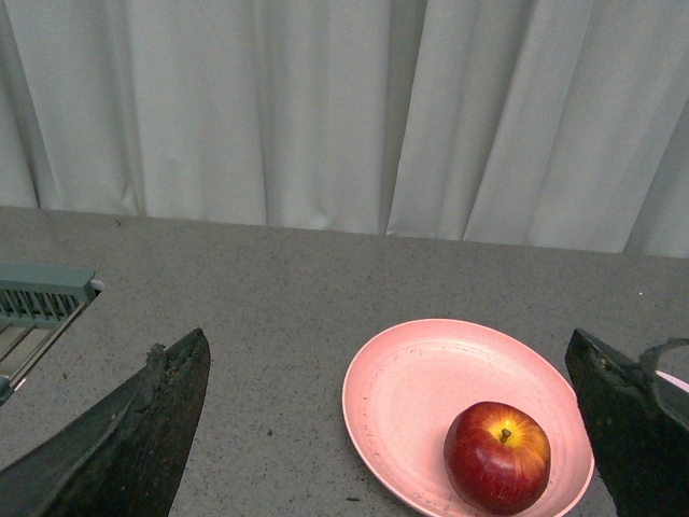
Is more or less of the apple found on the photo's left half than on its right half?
less
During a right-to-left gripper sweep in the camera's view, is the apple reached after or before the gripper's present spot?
before
